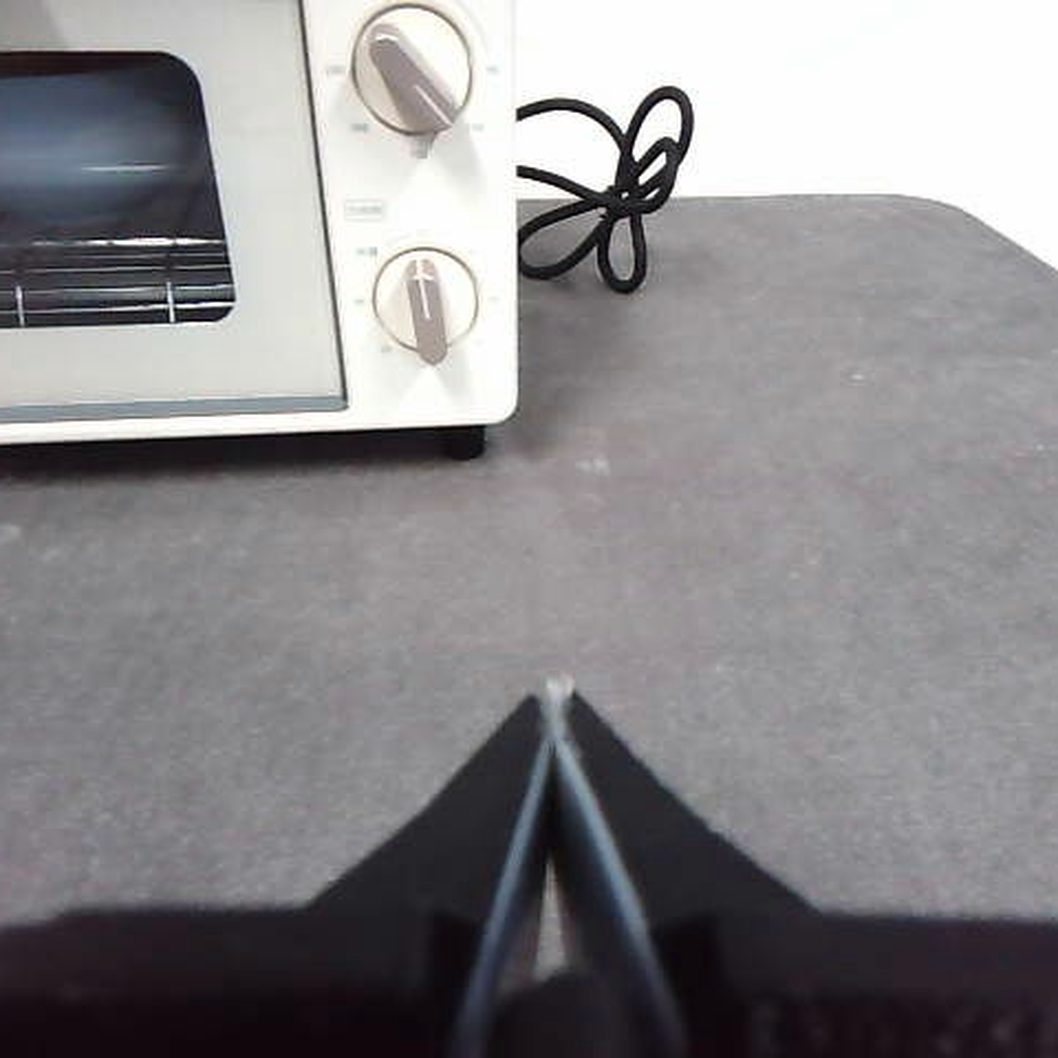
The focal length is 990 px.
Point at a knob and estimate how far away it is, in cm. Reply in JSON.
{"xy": [411, 54], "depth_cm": 30.1}
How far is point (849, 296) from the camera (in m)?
0.592
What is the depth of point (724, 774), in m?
0.277
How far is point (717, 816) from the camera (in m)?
0.265
